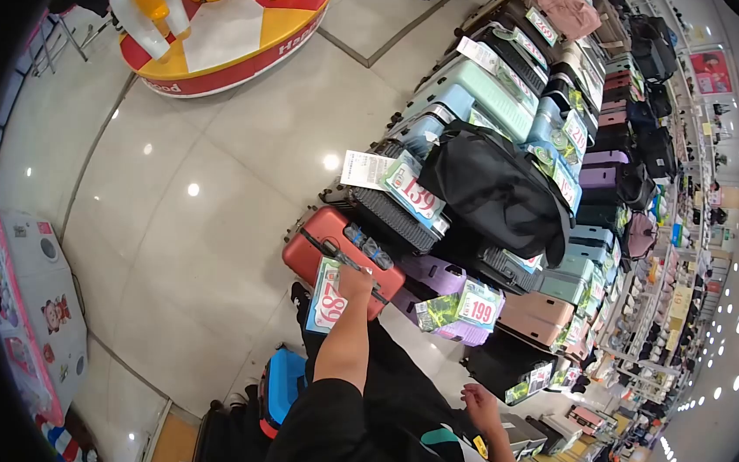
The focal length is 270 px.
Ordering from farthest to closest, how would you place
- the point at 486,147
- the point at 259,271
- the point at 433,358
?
the point at 433,358
the point at 259,271
the point at 486,147

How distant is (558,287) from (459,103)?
1.075 meters

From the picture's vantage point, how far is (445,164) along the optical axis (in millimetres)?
714

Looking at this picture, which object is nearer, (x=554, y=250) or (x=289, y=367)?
(x=554, y=250)

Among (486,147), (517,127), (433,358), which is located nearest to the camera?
(486,147)

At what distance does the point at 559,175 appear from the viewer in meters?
0.813

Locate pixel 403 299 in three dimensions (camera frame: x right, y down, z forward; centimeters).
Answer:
(13.0, 26.7, 102.1)

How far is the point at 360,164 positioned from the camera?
733 mm

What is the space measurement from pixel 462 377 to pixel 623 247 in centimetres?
135.7

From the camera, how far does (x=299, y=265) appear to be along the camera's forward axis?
71.8 centimetres

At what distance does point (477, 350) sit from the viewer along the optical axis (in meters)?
1.380

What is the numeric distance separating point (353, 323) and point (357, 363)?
0.106 meters

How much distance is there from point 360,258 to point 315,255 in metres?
0.125

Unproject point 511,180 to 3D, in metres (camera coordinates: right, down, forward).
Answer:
(0.312, -0.111, 0.528)

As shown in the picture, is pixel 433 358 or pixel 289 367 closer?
pixel 289 367

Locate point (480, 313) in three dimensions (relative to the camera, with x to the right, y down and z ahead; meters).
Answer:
(0.391, 0.299, 0.868)

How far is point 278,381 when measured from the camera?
0.882 meters

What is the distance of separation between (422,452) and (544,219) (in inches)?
26.41

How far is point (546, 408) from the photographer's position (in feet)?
6.392

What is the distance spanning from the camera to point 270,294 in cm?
118.4

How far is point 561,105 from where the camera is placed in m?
0.884

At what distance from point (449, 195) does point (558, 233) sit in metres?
0.342
